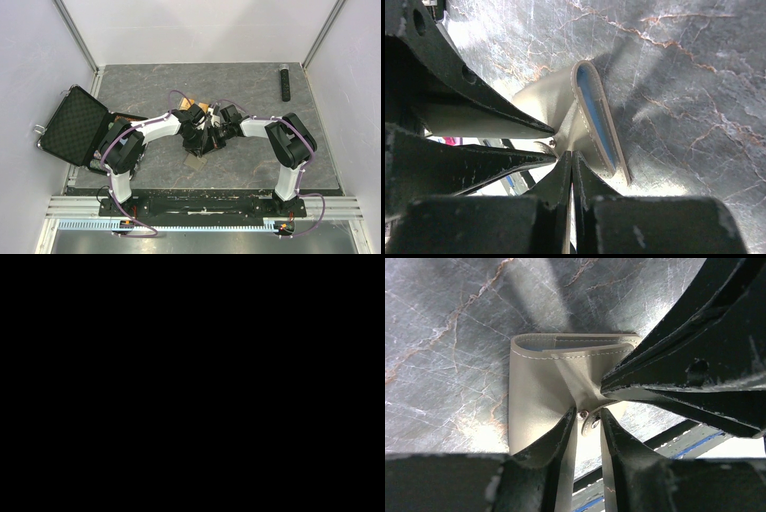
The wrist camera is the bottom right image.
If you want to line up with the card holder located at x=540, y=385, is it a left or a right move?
left

